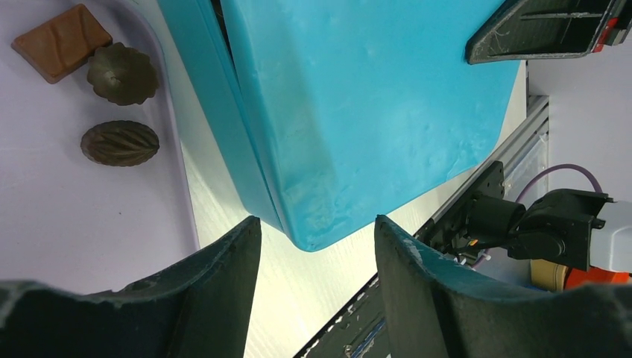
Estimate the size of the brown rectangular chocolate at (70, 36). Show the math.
Real size: about 3.4 cm
Opposite edges: (30, 64), (96, 20)
Size in the image = sqrt((96 - 30)^2 + (64 - 20)^2) = 79 px
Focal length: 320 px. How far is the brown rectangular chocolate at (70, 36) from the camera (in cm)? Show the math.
Depth = focal length * real size / size in the image = 320 * 3.4 / 79 = 13.8 cm
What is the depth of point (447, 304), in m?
0.063
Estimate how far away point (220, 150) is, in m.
0.213
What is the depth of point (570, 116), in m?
0.580
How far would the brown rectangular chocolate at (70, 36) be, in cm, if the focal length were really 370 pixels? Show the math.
Depth = focal length * real size / size in the image = 370 * 3.4 / 79 = 15.9 cm
